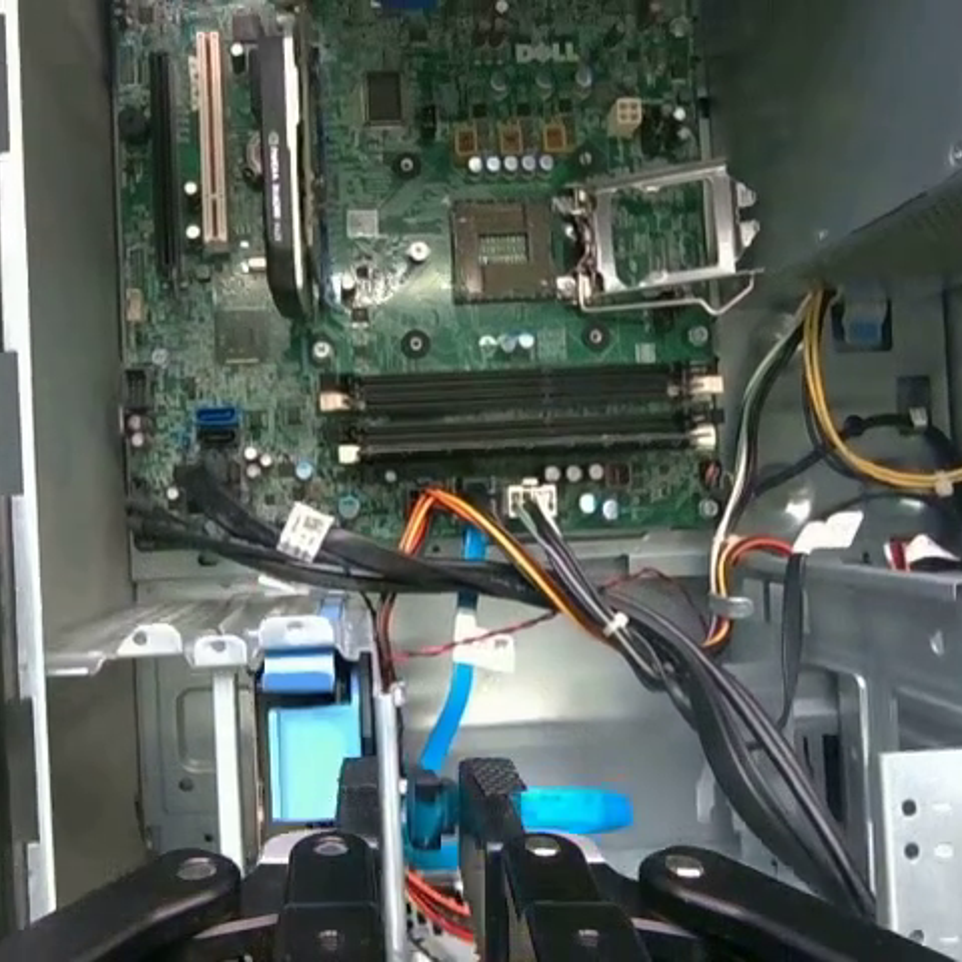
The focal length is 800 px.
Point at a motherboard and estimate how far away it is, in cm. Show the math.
Position in the image: (437, 235)
Edges: (123, 268), (736, 268)
Apparent size = 736 - 123 = 613 px
True size ~ 24.5 cm
Distance = focal length * true size / apparent size = 800 * 24.5 / 613 = 32.0 cm
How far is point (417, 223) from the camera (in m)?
0.330
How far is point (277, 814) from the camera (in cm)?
18.4
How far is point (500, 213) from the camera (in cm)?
32.9
